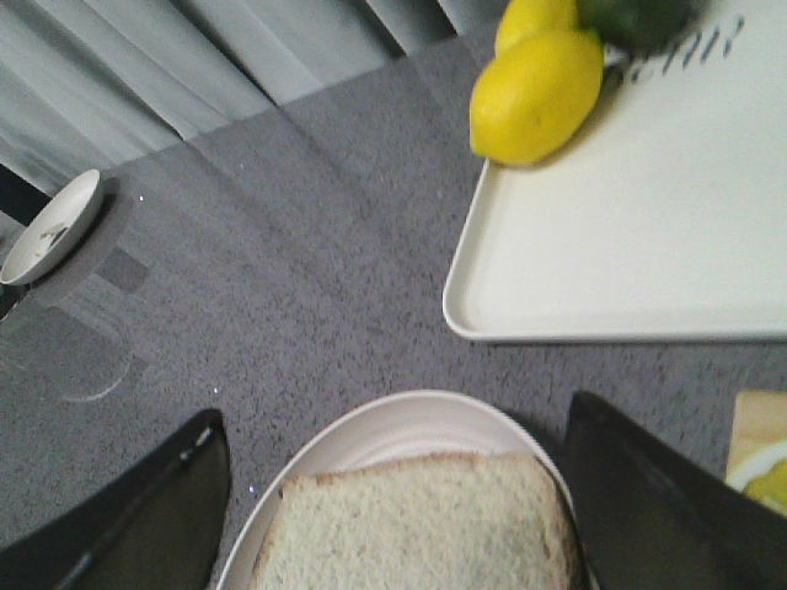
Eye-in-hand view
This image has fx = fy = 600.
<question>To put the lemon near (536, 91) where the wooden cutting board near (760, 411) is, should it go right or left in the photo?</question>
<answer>right</answer>
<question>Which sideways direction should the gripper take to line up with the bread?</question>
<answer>right</answer>
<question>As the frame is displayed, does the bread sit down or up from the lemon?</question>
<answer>down</answer>
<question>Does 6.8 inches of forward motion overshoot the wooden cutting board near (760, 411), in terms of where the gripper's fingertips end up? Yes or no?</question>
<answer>yes</answer>
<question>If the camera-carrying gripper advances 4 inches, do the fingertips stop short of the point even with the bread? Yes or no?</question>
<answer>no</answer>
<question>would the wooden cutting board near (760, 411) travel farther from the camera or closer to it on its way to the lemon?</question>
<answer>farther</answer>
